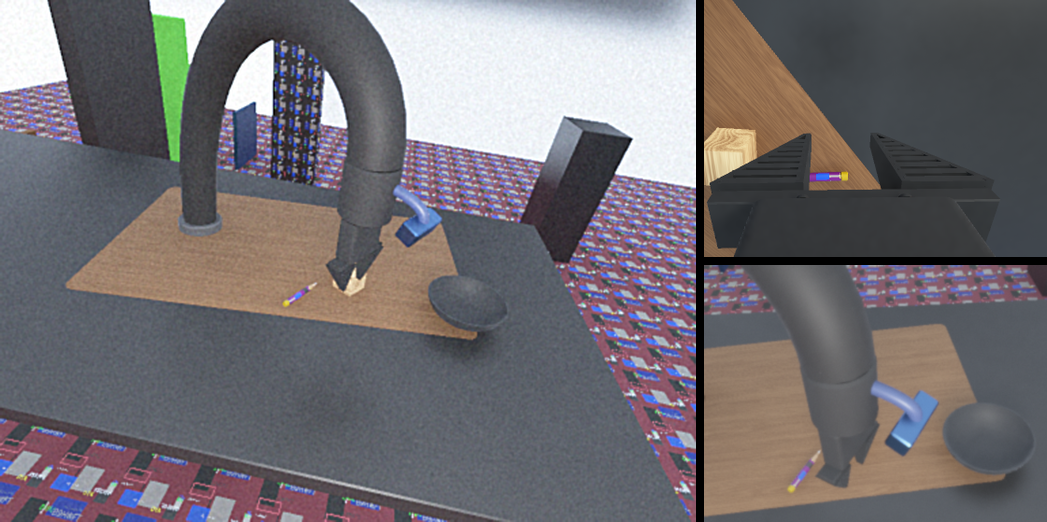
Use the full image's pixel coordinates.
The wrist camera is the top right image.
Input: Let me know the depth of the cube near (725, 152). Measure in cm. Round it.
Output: 19 cm
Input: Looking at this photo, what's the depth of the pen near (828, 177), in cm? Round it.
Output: 27 cm
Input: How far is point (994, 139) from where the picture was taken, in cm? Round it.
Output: 30 cm
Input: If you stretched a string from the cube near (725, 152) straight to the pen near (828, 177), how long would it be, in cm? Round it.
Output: 12 cm
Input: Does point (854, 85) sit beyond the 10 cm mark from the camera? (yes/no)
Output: Yes
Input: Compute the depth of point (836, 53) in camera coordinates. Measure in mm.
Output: 205 mm
